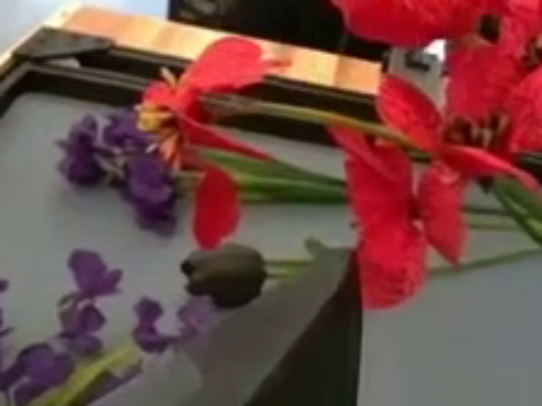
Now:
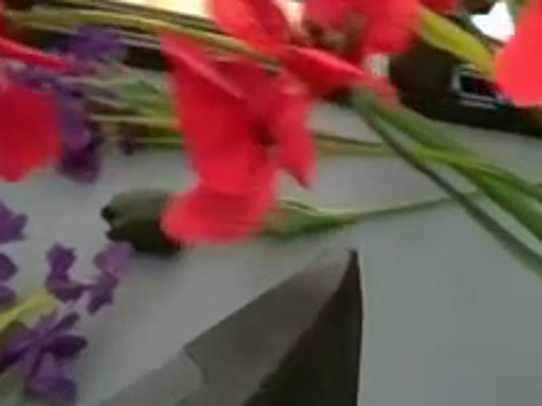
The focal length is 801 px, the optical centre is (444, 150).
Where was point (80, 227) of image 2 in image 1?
[164, 281]
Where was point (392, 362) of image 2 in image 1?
out of view
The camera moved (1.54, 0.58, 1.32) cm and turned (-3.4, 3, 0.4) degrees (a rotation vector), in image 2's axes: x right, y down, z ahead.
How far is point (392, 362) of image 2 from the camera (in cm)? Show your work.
In image 1: out of view, so can't triangulate
Depth by eye ≈ 42.1 cm
